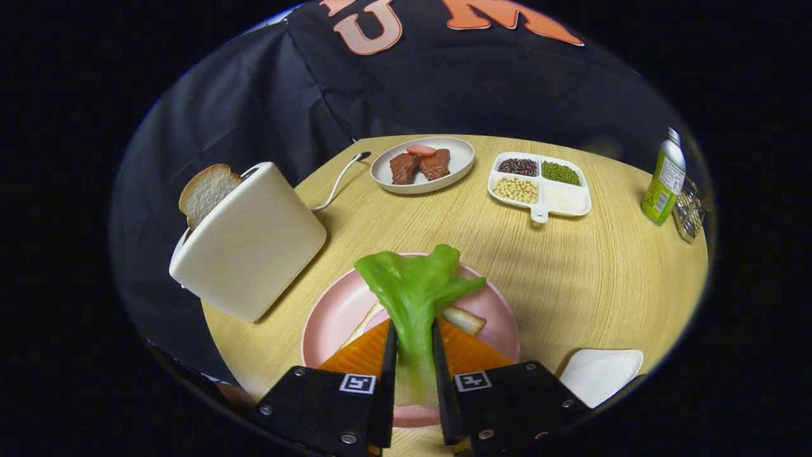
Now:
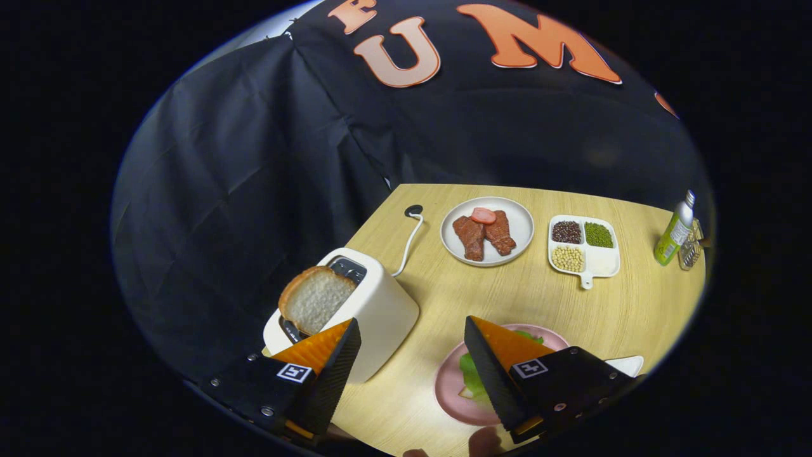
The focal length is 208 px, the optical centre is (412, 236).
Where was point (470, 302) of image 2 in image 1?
[383, 231]
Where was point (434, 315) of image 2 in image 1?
[342, 245]
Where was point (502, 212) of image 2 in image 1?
[446, 150]
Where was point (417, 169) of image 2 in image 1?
[386, 131]
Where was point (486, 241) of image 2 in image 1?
[419, 172]
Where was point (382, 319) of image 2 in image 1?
[266, 226]
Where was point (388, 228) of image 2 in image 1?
[333, 172]
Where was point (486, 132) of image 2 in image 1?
[446, 86]
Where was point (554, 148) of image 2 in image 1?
[515, 98]
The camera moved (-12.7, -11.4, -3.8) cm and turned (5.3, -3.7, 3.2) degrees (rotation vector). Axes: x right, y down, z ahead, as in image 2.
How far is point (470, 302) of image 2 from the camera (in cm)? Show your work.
In image 1: (383, 231)
Lens distortion: too large to triangulate
Estimated depth ≈ 34.9 cm
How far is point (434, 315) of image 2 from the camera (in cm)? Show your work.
In image 1: (342, 245)
Lens distortion: too large to triangulate
Estimated depth ≈ 35.4 cm
